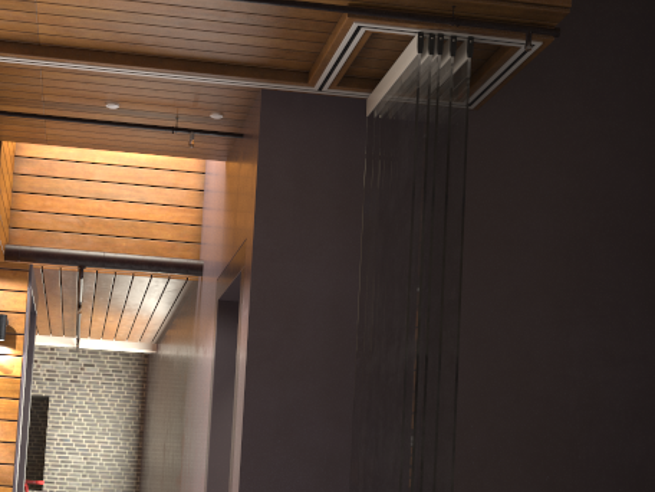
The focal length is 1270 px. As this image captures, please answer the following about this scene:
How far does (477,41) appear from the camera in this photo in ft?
18.8

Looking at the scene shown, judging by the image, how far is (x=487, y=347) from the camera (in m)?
6.69

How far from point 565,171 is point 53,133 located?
3.03 m

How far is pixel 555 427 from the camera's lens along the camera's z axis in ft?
21.9

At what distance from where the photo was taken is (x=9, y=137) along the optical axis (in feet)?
25.7

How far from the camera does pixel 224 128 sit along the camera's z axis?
7.47 meters

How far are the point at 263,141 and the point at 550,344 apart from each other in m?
1.84

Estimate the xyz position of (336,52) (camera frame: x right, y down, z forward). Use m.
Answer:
(0.04, -0.88, 5.95)

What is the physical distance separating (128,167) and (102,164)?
0.20 m

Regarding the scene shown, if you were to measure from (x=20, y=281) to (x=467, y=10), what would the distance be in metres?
3.56

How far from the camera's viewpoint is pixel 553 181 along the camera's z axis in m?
6.93

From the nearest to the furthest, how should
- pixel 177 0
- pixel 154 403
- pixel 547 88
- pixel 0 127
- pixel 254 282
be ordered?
pixel 177 0, pixel 254 282, pixel 547 88, pixel 0 127, pixel 154 403

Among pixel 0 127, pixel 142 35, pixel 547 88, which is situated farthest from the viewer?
pixel 0 127

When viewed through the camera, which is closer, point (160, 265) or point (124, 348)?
point (160, 265)

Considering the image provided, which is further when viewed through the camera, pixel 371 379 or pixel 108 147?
pixel 108 147

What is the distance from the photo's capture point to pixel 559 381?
22.1ft

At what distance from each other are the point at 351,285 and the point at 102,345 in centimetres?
783

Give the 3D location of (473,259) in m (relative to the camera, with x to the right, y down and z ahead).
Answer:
(0.76, 0.08, 6.76)

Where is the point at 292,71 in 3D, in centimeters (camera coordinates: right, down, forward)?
(-18, -86, 642)

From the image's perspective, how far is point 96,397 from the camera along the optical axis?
609 inches

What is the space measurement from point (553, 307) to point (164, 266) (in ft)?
10.9

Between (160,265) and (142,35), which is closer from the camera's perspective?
(142,35)

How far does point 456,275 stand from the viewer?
5.53 metres
